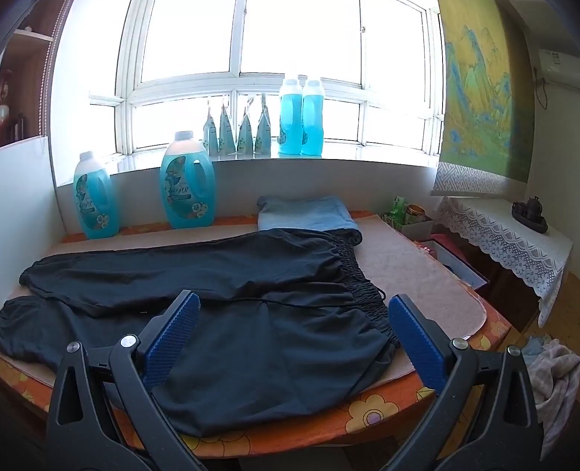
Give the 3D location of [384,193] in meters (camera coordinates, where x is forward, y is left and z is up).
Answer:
(0.806, -0.360, 0.158)

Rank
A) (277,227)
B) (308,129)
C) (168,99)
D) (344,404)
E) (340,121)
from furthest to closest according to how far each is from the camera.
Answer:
(340,121) → (168,99) → (308,129) → (277,227) → (344,404)

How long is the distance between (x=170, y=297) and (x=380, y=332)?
0.322 m

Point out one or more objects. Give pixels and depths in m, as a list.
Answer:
- orange flowered cloth (369,409): 0.198 m
- folded light blue garment (306,214): 0.645 m
- beige mat (420,277): 0.442 m
- elastic waistband (365,291): 0.365 m
- black pants (232,306): 0.340 m

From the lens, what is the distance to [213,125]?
70.5 centimetres

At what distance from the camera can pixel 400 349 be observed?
273 millimetres

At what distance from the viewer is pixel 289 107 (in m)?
0.697

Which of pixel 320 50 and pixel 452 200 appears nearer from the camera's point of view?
pixel 452 200

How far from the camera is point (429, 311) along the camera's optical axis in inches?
13.54

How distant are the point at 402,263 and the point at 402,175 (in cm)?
45.5

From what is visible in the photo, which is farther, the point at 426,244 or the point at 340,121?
the point at 340,121

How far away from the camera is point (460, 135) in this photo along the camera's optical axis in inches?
28.64

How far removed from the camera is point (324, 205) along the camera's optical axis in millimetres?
683

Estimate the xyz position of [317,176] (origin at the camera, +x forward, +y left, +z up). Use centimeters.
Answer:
(72.2, -8.9, 19.3)

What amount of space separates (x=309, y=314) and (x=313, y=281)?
70mm

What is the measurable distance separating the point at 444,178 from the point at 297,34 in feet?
4.195

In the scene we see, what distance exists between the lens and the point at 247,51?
105.9cm

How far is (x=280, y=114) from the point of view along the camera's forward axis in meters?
0.734
